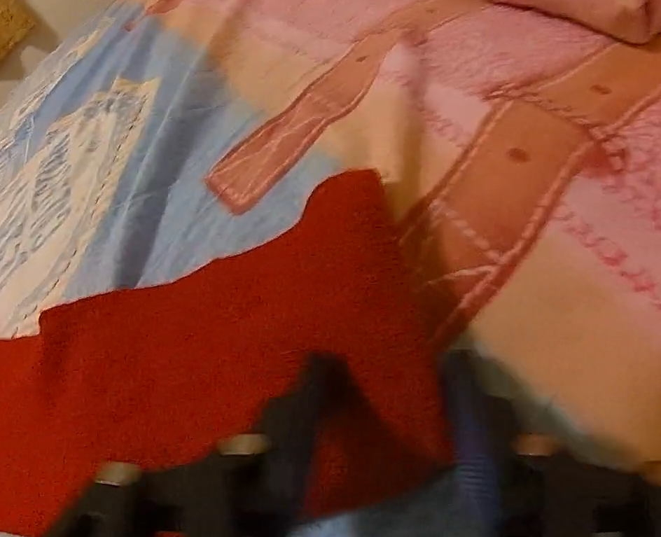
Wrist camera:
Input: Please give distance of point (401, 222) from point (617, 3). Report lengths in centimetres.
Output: I'd say 15.0 centimeters.
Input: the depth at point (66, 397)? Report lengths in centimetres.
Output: Depth: 16.6 centimeters.
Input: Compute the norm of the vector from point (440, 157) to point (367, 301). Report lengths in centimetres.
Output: My estimate is 6.7 centimeters.
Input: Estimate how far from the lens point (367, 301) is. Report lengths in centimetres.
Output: Maybe 13.0 centimeters.
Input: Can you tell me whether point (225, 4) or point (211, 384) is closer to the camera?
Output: It's point (211, 384).
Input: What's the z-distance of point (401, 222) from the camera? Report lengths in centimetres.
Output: Roughly 15.2 centimeters.
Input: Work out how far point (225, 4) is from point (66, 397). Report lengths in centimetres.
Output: Looks like 39.5 centimeters.
